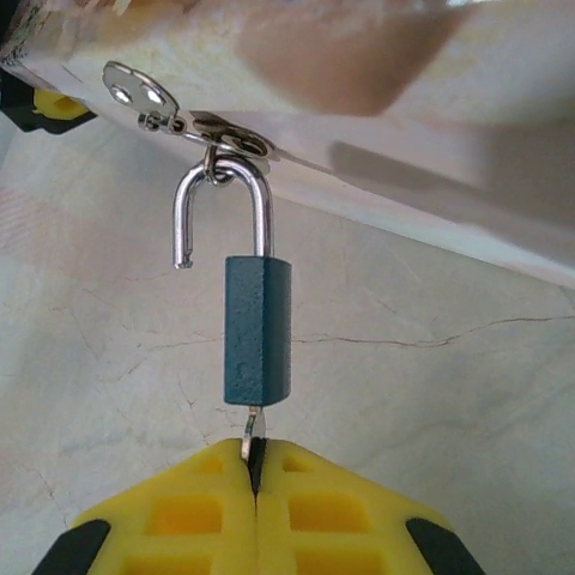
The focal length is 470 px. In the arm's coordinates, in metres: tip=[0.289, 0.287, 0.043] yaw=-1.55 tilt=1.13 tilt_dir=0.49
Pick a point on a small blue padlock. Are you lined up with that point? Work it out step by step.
Small blue padlock: pixel (256, 330)
Going straight down, the gripper lands at: (355, 478)
Error right in the image ≈ 0.017 m, after correcting for the viewing angle (in raw pixels, the point is left of the landing spot)
Error up in the image ≈ 0.019 m
Image right, in the arm's axes = (cos(yaw), sin(yaw)) = (cos(-1.55), sin(-1.55)) = (0.021, -1.000)
Image up, in the arm's axes = (-sin(yaw), cos(yaw)) = (1.000, 0.021)
Move = error right × image right + error up × image up = 0.017 × (0.021, -1.000) + 0.019 × (1.000, 0.021) = (0.019, -0.017) m
Goal = tip + move = (0.289, 0.287) + (0.019, -0.017) = (0.308, 0.270) m
Length of the move = √(0.019² + (-0.017)²) = 0.025 m
Lined up (within 0.02 m)? 0.025 ≥ 0.02, so no
